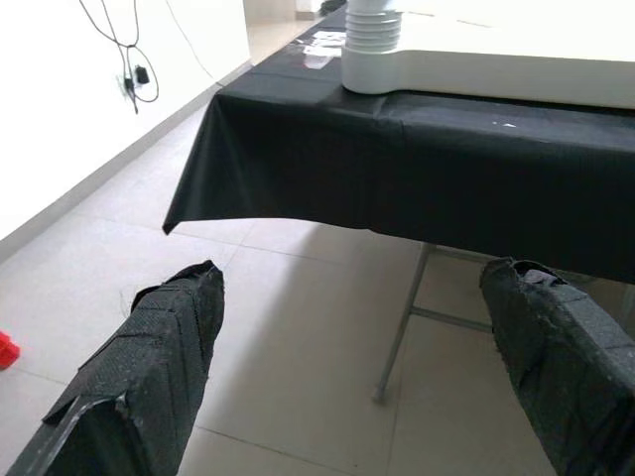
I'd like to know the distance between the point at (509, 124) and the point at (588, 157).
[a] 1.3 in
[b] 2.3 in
[b] 2.3 in

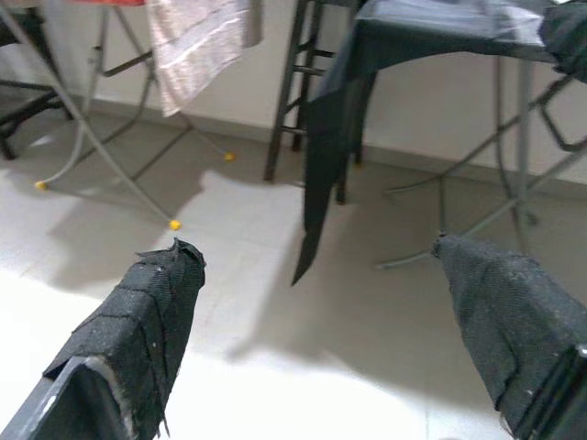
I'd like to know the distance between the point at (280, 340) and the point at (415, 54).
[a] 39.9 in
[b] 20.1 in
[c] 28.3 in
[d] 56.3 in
[c] 28.3 in

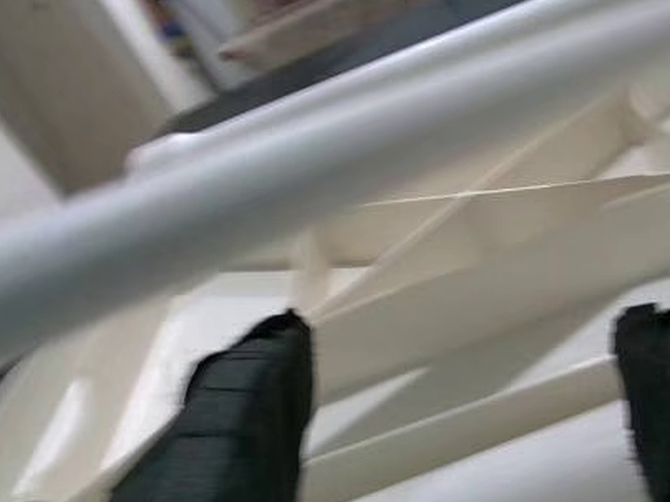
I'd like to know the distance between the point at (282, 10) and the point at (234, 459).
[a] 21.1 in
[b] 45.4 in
[b] 45.4 in

